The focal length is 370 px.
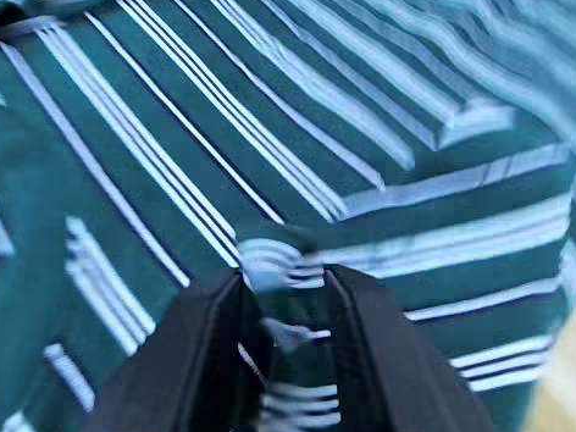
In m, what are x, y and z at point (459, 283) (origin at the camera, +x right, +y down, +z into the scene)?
(0.051, 0.020, 0.109)

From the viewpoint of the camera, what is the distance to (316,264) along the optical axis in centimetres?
11.0

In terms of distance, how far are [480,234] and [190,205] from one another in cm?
9.3

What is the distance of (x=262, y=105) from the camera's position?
149mm

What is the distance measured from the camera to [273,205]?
0.124 metres

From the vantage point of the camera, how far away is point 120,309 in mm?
107

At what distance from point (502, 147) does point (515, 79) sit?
0.047 meters

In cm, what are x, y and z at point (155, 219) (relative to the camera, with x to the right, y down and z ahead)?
(-4.3, 0.1, 12.1)

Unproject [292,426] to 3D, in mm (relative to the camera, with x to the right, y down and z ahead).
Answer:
(1, 51, 88)

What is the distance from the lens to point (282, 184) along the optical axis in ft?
0.424

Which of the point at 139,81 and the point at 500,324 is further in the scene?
the point at 139,81

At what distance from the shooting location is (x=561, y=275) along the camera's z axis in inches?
4.32

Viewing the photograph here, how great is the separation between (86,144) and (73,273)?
0.049m

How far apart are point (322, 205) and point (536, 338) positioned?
0.074 metres

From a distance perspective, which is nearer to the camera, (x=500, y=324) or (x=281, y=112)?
(x=500, y=324)

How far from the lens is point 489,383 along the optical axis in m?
0.097

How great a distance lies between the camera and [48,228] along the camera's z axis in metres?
0.118

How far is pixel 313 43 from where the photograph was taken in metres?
0.168

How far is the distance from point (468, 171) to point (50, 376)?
139mm

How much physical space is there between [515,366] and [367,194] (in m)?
0.066
